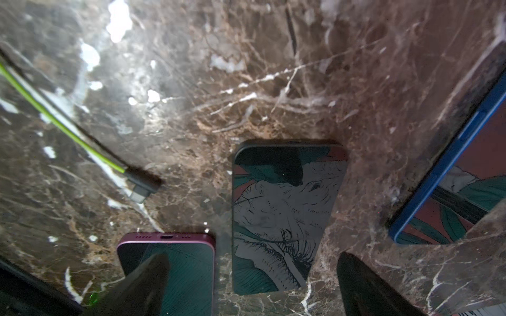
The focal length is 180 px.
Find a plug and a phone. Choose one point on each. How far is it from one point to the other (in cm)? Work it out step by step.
Plug: at (148, 183), depth ≈ 10.5 cm
Phone: at (287, 174), depth ≈ 11.0 cm
Gap across the image ≈ 8.3 cm
Depth gap = 11.0 - 10.5 = 0.5 cm
Distance = √(gap across the image² + depth gap²) = √(8.3² + 0.5²) = 8.3 cm
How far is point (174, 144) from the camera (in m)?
0.100
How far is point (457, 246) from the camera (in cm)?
18.4
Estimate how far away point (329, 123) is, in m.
0.102
